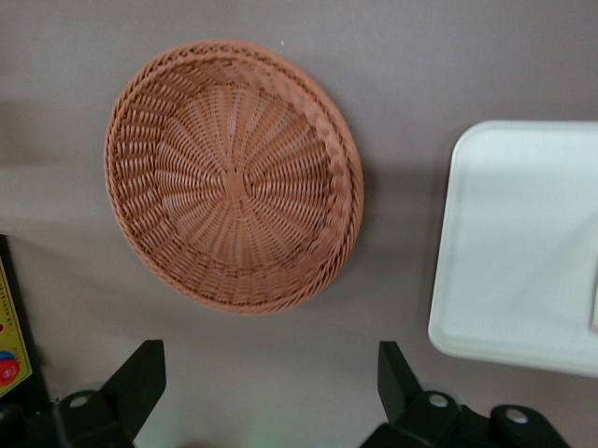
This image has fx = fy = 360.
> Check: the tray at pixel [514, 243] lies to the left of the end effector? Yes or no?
no
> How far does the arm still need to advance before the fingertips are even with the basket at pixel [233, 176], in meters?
0.267m
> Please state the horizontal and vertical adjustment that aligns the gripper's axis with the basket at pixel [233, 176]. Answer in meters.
left: 0.065m; up: 0.069m
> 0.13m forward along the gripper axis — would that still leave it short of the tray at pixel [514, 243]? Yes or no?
yes
